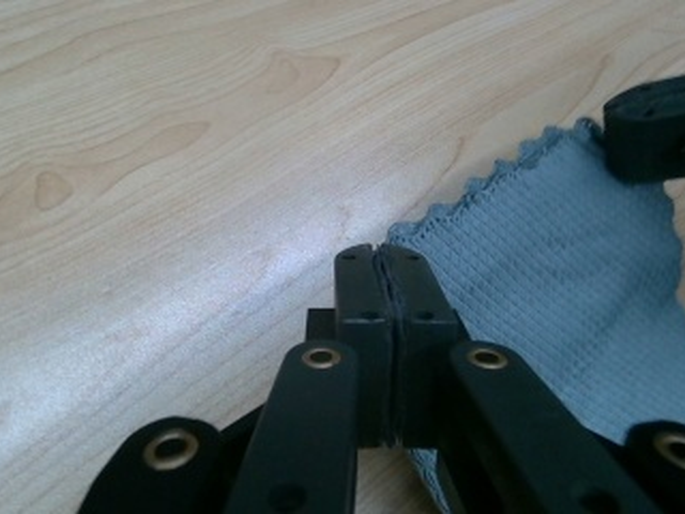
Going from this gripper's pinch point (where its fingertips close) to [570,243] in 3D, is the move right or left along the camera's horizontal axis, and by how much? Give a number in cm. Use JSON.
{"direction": "right", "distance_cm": 5.8}

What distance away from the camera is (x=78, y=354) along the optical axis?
0.13m

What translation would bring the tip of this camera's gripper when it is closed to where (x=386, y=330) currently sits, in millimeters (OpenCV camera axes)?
(0, 6, -33)

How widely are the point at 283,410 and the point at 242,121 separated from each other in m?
0.14

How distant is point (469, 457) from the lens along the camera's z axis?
0.07 metres

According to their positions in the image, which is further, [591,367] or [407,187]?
[407,187]

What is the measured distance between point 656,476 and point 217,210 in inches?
5.36

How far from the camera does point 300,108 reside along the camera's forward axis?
0.19m

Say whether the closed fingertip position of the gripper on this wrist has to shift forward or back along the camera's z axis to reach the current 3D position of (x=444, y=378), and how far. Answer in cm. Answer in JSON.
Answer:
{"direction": "back", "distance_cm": 3.9}

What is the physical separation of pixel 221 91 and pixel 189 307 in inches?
3.59

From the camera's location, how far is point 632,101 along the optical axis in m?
0.13

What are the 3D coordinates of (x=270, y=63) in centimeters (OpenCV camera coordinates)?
(-3.0, -8.2, 19.4)

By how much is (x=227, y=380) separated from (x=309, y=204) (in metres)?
0.07

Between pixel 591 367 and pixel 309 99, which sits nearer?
pixel 591 367

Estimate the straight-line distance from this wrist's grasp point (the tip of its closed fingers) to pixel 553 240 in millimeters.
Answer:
57

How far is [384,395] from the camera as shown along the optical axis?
8.1 centimetres

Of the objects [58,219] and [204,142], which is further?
[204,142]

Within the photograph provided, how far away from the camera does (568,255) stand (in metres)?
0.14

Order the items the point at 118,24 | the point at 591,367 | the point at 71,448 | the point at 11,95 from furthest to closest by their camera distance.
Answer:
1. the point at 118,24
2. the point at 11,95
3. the point at 591,367
4. the point at 71,448

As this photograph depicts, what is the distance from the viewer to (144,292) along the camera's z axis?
0.14 m

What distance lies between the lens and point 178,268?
0.14 m

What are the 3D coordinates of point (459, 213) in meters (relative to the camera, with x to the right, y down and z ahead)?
(0.031, -0.012, 0.127)

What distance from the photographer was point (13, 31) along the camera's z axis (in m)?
0.17

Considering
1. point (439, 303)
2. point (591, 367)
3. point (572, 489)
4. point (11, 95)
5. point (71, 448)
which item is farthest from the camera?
point (11, 95)

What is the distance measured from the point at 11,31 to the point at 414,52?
167mm

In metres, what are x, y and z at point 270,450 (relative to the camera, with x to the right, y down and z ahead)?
(-0.008, 0.023, 0.054)

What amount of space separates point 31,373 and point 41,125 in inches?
3.46
